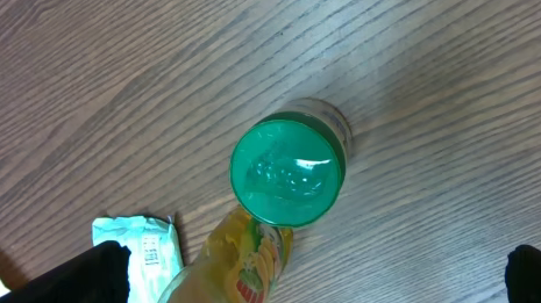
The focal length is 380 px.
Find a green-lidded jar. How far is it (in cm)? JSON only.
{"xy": [290, 154], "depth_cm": 21.1}
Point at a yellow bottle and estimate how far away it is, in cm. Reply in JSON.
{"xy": [215, 295], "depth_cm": 21.3}
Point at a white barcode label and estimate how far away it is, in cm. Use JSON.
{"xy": [150, 242], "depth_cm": 30.7}
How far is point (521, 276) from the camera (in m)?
0.088
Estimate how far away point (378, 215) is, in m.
0.300
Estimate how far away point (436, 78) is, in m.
0.274
